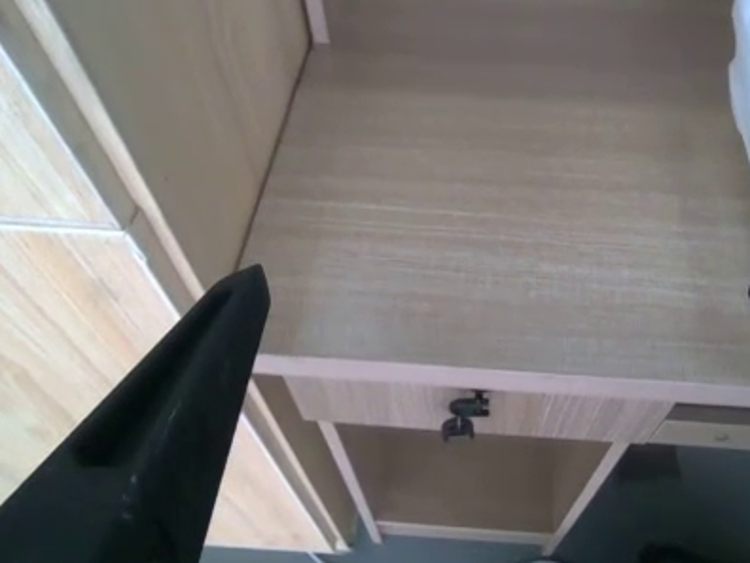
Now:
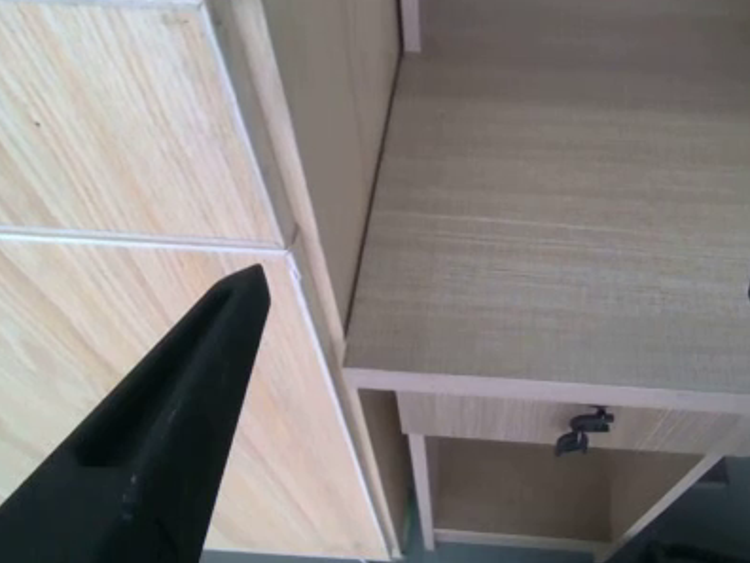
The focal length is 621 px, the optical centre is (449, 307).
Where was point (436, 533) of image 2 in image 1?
[380, 525]
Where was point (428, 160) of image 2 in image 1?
[324, 149]
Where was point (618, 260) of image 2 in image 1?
[500, 246]
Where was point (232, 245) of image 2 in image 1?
[68, 226]
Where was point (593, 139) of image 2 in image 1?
[491, 128]
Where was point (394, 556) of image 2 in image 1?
[339, 548]
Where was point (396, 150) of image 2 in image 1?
[293, 139]
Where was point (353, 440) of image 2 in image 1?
[255, 427]
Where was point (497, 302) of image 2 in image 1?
[374, 286]
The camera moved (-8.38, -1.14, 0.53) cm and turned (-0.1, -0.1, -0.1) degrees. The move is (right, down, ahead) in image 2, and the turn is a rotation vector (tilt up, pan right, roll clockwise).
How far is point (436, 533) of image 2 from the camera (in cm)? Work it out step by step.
In image 1: (380, 525)
Lens distortion: small
Without the rotation = (380, 525) rotated by (0.1, 0.1, 0.1) degrees = (381, 524)
Shift in x = 381 - 436 = -55 px
Pixels from centre = 381 - 449 = -68 px
Depth = (focal length * move right - pixels from centre * move ahead) / shift = (621 * (-8.38) - (-68) * 0.53) / (-55) = (-5203.98 - (-36.04)) / (-55) = -5167.94 / (-55) = 94.0 cm
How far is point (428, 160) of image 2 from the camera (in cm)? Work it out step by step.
In image 1: (324, 149)
Lens distortion: small
Without the rotation = (324, 149) rotated by (0.1, 0.1, 0.1) degrees = (325, 148)
Shift in x = 325 - 428 = -103 px
Pixels from centre = 325 - 449 = -124 px
Depth = (focal length * move right - pixels from centre * move ahead) / shift = (621 * (-8.38) - (-124) * 0.53) / (-103) = (-5203.98 - (-65.72)) / (-103) = -5138.26 / (-103) = 49.9 cm
